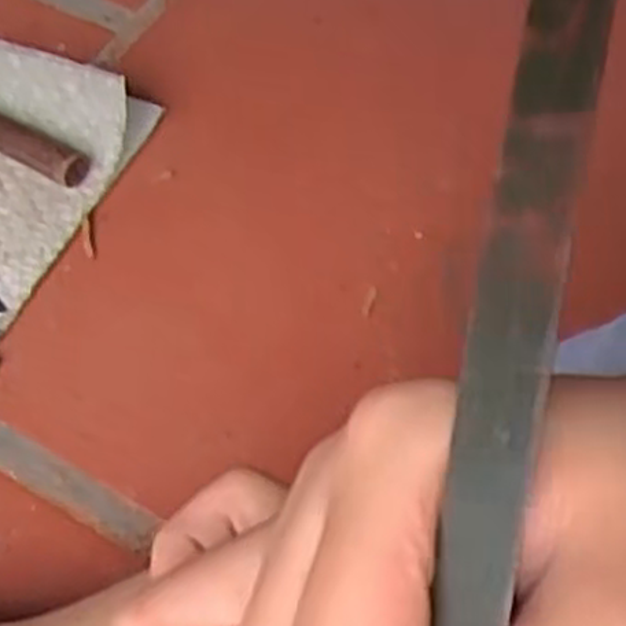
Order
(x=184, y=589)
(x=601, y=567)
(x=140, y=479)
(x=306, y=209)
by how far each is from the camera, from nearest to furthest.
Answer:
(x=601, y=567) → (x=184, y=589) → (x=140, y=479) → (x=306, y=209)

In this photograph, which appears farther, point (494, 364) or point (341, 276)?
point (341, 276)

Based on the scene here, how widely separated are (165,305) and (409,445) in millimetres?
369

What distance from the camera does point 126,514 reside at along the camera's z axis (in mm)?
472

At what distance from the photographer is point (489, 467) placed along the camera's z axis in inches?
6.08

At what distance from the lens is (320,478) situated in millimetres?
175

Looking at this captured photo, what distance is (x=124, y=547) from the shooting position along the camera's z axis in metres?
0.47

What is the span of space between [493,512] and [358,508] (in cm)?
2.0

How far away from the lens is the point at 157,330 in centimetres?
51.1

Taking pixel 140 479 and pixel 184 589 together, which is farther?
pixel 140 479

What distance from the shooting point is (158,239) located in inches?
21.24

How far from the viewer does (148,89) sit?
592 mm

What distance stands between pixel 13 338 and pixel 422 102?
255mm

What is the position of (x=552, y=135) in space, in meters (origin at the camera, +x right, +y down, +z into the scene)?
(0.037, -0.027, 0.157)

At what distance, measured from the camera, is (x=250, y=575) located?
18.7 cm

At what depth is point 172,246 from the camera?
53.5 cm

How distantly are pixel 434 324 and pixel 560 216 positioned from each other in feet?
1.16

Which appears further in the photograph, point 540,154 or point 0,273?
point 0,273

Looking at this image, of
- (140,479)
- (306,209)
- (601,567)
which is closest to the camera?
(601,567)

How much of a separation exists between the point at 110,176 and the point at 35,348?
0.11 metres

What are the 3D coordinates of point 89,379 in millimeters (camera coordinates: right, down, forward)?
(-106, 31, 504)

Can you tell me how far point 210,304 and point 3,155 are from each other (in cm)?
15.8

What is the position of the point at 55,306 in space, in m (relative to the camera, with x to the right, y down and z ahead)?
(-0.129, -0.004, 0.528)
